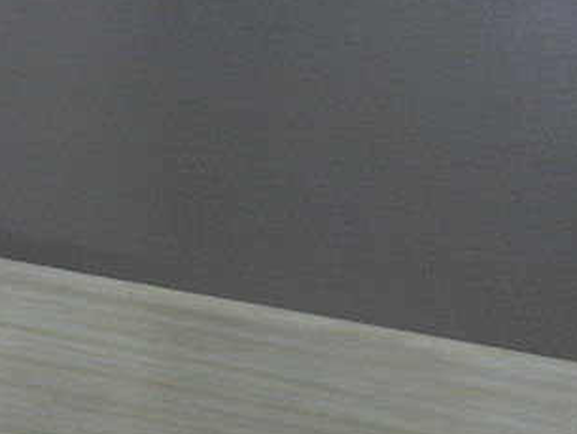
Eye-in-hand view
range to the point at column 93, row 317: 19.1 cm
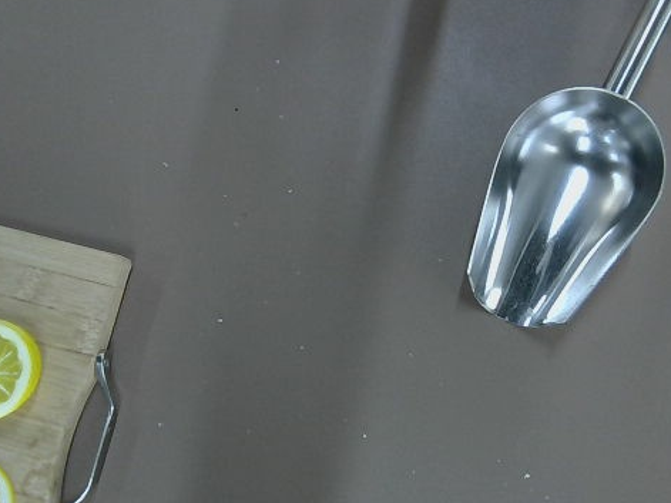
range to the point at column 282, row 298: 42.7 cm
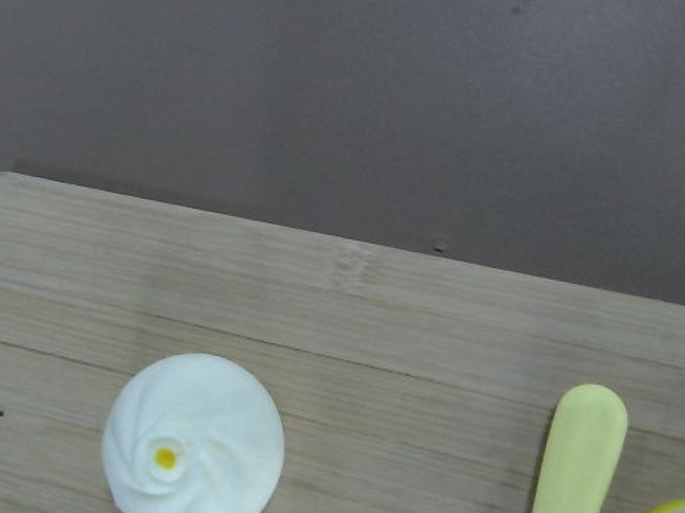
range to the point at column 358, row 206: 25.3 cm
